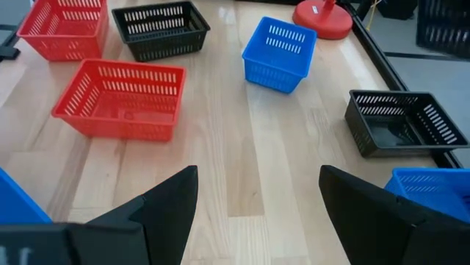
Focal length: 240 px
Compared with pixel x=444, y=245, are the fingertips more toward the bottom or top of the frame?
top
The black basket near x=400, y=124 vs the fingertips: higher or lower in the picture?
higher
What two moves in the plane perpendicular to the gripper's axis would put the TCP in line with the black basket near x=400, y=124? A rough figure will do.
0.28 meters to the right and 0.07 meters down
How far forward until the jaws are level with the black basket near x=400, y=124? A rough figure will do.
0.30 meters
